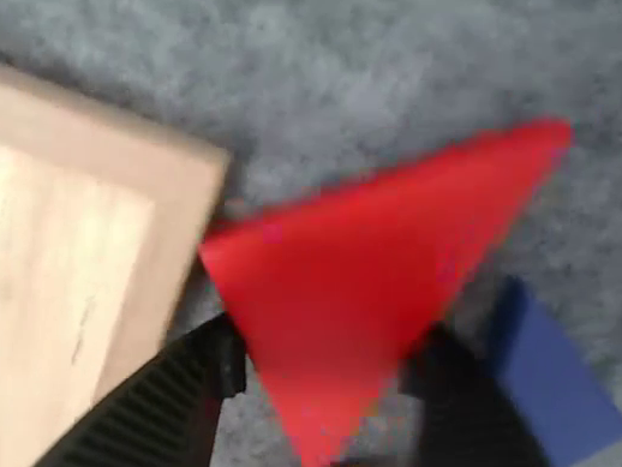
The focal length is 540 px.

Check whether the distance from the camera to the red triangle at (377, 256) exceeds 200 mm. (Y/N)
N
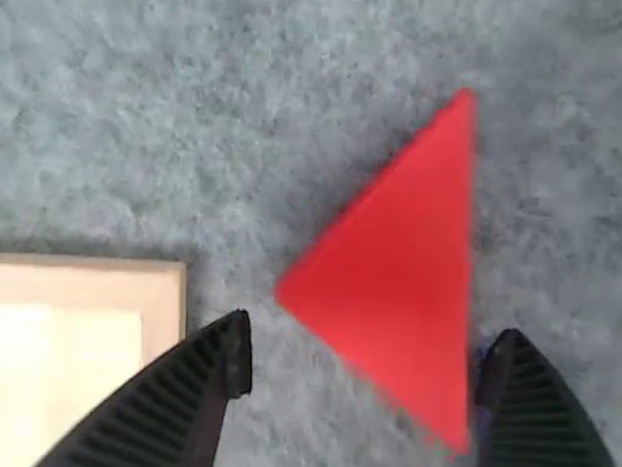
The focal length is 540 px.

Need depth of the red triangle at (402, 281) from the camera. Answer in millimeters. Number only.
138
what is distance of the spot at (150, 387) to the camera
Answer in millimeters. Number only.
95
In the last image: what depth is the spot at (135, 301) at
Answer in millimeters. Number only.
130
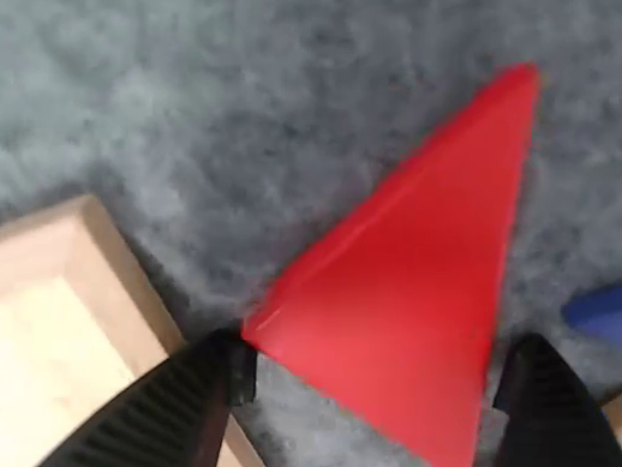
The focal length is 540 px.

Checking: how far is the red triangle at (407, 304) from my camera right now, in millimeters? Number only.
101
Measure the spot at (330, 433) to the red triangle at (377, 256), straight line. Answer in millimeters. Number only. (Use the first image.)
47
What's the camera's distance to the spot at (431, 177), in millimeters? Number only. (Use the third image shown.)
89
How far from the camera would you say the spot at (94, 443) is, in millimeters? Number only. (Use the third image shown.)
83
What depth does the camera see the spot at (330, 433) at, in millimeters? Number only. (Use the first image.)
122
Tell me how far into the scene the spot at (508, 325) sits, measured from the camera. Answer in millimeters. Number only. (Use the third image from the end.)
115
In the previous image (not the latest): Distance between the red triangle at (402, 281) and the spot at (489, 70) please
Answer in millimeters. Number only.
56
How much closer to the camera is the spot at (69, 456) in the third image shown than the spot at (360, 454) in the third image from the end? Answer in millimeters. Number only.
55
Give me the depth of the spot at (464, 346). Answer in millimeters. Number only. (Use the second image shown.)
143
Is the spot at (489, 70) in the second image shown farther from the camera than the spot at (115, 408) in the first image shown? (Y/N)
Y
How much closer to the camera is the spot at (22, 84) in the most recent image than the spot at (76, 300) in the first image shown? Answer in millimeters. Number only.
23
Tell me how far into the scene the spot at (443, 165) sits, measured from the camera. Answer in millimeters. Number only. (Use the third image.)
89
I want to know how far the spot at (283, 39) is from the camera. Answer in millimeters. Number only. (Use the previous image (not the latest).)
130
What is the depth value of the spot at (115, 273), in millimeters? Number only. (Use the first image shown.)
109
